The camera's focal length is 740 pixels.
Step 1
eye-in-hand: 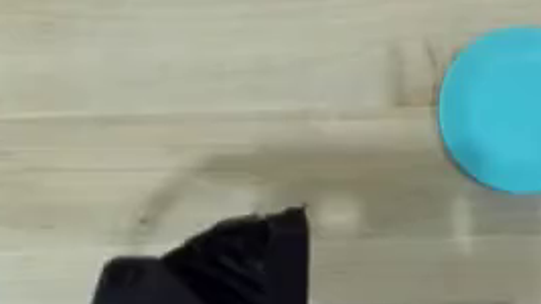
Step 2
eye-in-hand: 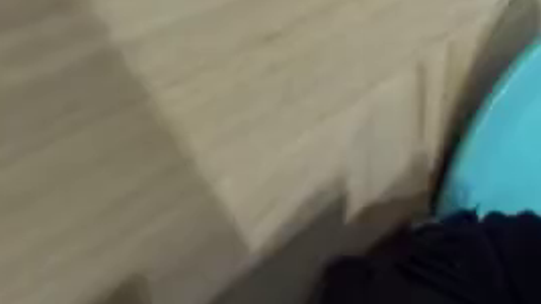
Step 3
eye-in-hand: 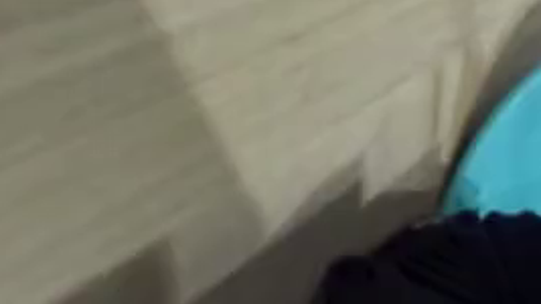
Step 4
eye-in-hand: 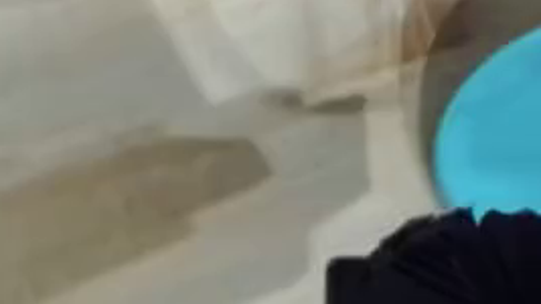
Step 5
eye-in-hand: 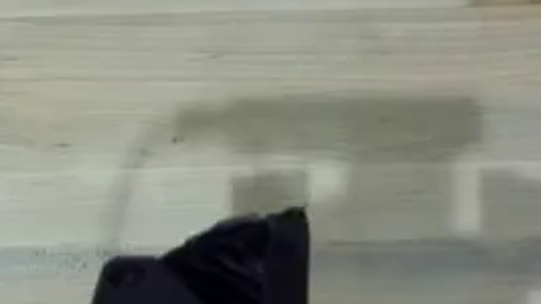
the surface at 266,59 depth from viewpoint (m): 0.441
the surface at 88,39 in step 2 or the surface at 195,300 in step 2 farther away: surface at 195,300 in step 2
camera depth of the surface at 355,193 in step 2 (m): 0.153
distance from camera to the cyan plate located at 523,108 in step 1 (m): 0.499
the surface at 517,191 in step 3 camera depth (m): 0.203
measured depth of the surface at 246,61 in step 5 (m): 0.442
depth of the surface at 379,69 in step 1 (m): 0.514
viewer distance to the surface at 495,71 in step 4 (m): 0.245
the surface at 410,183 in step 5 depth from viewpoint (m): 0.435
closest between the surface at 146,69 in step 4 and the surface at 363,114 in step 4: surface at 146,69 in step 4
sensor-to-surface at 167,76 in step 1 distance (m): 0.525
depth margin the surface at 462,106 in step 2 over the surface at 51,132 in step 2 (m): 0.115
